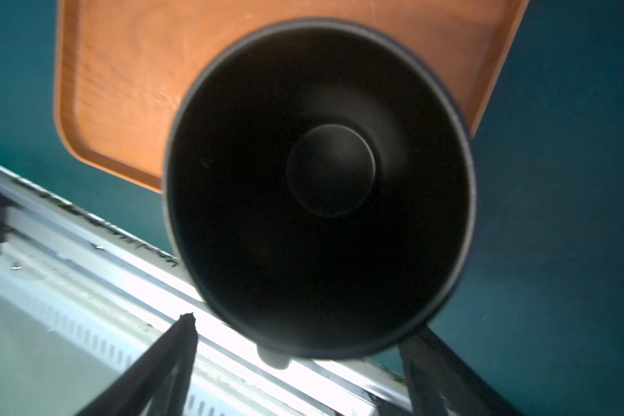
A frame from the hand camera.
**The black cup at (x=317, y=186) is to the right of the end effector, true? (yes/no)**
Yes

**What forward advance puts the fingertips level with the black cup at (x=317, y=186)? Measure in meters. Tell me briefly.**
Something like 0.075 m.

